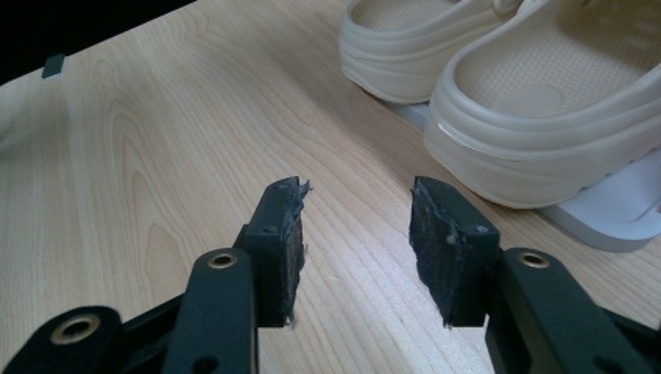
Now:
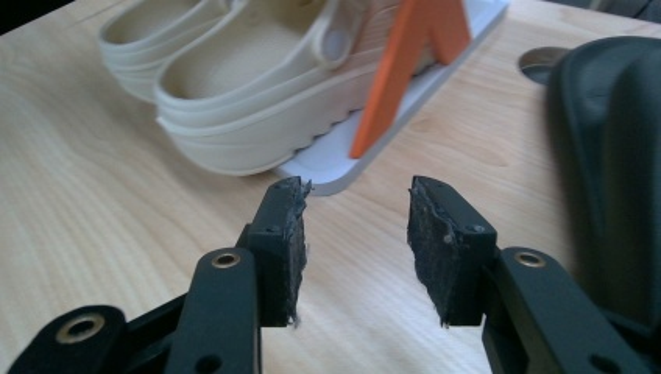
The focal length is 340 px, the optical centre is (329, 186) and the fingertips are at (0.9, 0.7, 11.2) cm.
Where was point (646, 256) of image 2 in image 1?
out of view
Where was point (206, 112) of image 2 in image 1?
[526, 134]
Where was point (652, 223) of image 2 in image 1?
out of view
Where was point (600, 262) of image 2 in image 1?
out of view
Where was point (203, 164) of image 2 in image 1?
[477, 186]
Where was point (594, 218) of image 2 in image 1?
out of view
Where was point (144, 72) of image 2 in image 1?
[390, 64]
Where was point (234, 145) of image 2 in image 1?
[538, 176]
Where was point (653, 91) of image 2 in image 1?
out of view
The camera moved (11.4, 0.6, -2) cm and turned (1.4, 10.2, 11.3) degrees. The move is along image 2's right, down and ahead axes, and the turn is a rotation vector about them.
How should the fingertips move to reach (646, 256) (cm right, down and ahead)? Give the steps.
In image 1: out of view, so can't triangulate
Depth ≈ 11.8 cm
Right of the camera = (x − centre x) × depth ÷ focal length = (646 − 329) × 11.8 ÷ 340 = 11.0 cm
Down from the camera = (y − centre y) × depth ÷ focal length = (256 − 186) × 11.8 ÷ 340 = 2.4 cm
Offset = (right, down, depth) − fingertips = (11.0, 2.4, 11.8) − (0.9, 0.7, 11.2) = (10.1, 1.7, 0.6) cm
Would closing now pinch that exact spot? no
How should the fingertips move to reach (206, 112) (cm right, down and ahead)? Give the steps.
In image 1: (526, 134)
Lens distortion: small
Corrected for the turn = (526, 134) rotated by (-1.4, -10.2, -11.3) degrees = (440, 117)
Parallax in x = 440 − 206 = 234 px
Pixels from centre = 440 − 329 = 111 px
Depth = (focal length × move right − pixels from centre × move ahead) ÷ parallax = (340 × 11.4 − 111 × (-2)) ÷ 234 = (3876 − (-222)) ÷ 234 = 4098 ÷ 234 = 17.5 cm
Right of the camera = (x − centre x) × depth ÷ focal length = (206 − 329) × 17.5 ÷ 340 = -6.3 cm
Down from the camera = (y − centre y) × depth ÷ focal length = (112 − 186) × 17.5 ÷ 340 = -3.8 cm
Offset = (right, down, depth) − fingertips = (-6.3, -3.8, 17.5) − (0.9, 0.7, 11.2) = (-7.2, -4.5, 6.3) cm
Would closing now pinch that exact spot? no
